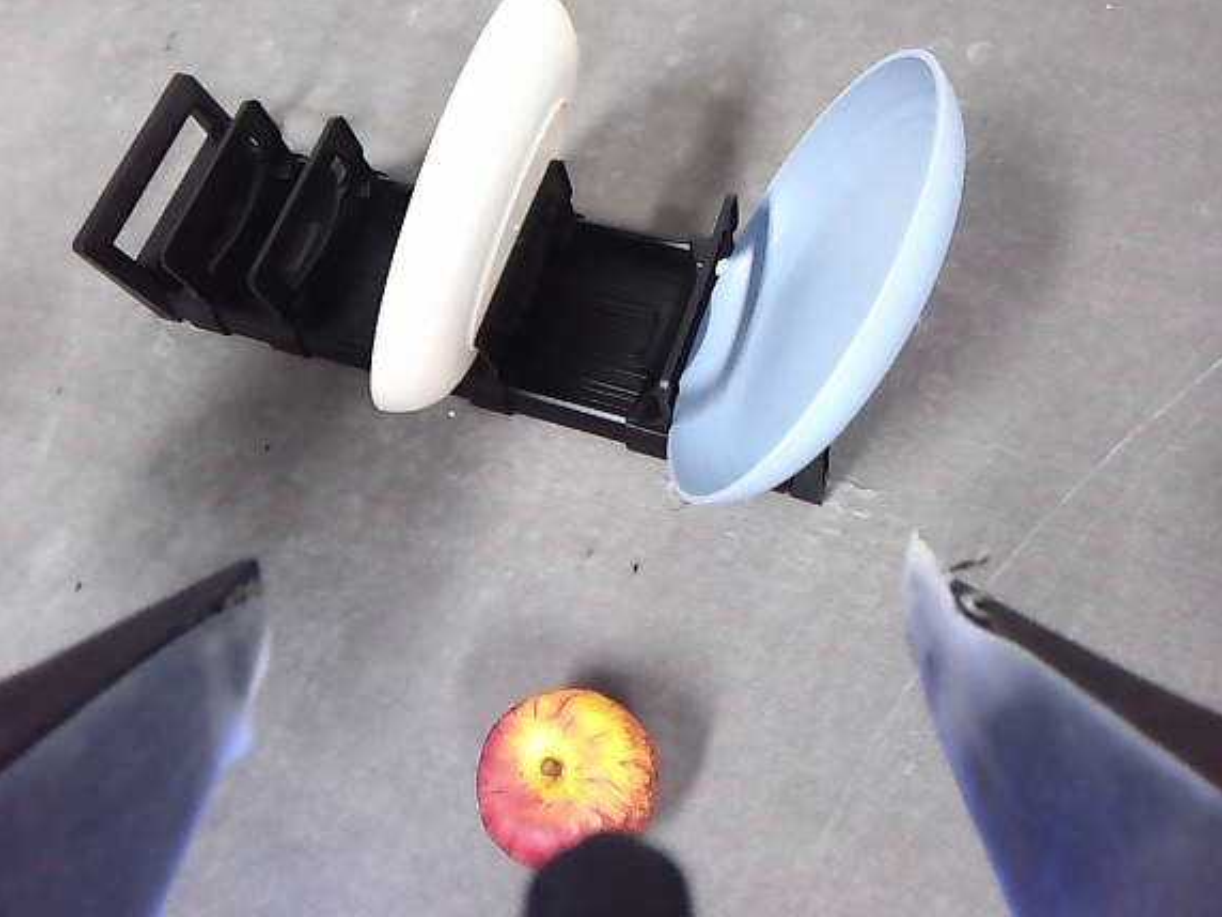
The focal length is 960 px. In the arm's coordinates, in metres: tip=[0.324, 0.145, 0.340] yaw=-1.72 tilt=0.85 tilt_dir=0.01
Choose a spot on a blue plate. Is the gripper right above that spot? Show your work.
Blue plate: at (829, 270)
Spot straight below the gripper: (714, 791)
Error right in the image ≈ 0.061 m
Error up in the image ≈ 0.196 m
Image right, in the arm's axes = (cos(yaw), sin(yaw)) = (cos(-1.72), sin(-1.72)) = (-0.149, -0.989)
Image up, in the arm's axes = (-sin(yaw), cos(yaw)) = (0.989, -0.149)
Move = error right × image right + error up × image up = 0.061 × (-0.149, -0.989) + 0.196 × (0.989, -0.149) = (0.185, -0.090) m
New position = tip + move = (0.324, 0.145) + (0.185, -0.090) = (0.509, 0.055) m
Distance to move = √(0.185² + (-0.090)²) = 0.206 m
Lined up (within 0.02 m)? 0.206 ≥ 0.02, so no
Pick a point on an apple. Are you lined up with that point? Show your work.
Apple: at (569, 762)
Spot straight below the gripper: (714, 791)
Error right in the image ≈ -0.054 m
Error up in the image ≈ 0.006 m
Image right, in the arm's axes = (cos(yaw), sin(yaw)) = (cos(-1.72), sin(-1.72)) = (-0.149, -0.989)
Image up, in the arm's axes = (-sin(yaw), cos(yaw)) = (0.989, -0.149)
Move = error right × image right + error up × image up = -0.054 × (-0.149, -0.989) + 0.006 × (0.989, -0.149) = (0.014, 0.053) m
New position = tip + move = (0.324, 0.145) + (0.014, 0.053) = (0.338, 0.198) m
Distance to move = √(0.014² + 0.053²) = 0.055 m
Lined up (within 0.02 m)? 0.055 ≥ 0.02, so no
